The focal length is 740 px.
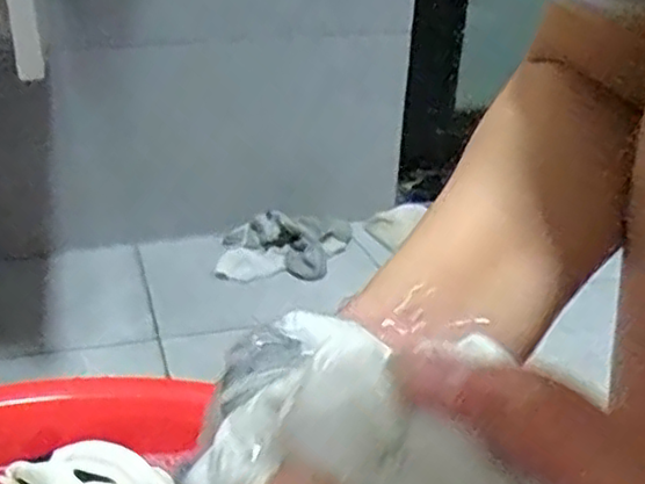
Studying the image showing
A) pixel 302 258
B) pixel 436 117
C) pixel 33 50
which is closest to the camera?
pixel 33 50

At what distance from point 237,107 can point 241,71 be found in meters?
0.045

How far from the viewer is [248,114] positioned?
3.303ft

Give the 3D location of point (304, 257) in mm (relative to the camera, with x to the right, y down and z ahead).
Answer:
(-25, 21, 958)

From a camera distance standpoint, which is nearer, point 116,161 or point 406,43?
point 116,161

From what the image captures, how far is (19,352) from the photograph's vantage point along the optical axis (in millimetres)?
745

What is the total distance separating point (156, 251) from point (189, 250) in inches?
1.82

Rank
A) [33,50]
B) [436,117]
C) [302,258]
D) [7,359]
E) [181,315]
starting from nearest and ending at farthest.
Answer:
1. [33,50]
2. [7,359]
3. [181,315]
4. [302,258]
5. [436,117]

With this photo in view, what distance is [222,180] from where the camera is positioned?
101.5cm

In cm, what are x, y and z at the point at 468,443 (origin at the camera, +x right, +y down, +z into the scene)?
(2.4, 3.3, 12.3)

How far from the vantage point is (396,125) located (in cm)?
106.5

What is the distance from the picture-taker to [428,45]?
106.9cm

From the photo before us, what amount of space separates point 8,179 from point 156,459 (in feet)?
1.777

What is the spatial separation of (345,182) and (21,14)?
0.592 metres

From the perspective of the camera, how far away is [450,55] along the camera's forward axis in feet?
3.724

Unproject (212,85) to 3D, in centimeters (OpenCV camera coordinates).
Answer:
(-14.3, -19.6, 96.9)

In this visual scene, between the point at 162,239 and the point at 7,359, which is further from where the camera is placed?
the point at 162,239

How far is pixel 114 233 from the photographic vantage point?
3.219ft

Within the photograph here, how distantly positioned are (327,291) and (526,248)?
0.630m

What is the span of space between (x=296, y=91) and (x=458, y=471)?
0.929m

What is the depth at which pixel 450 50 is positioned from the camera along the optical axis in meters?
1.132

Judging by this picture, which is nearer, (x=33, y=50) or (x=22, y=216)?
(x=33, y=50)

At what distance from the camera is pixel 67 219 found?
3.067 ft
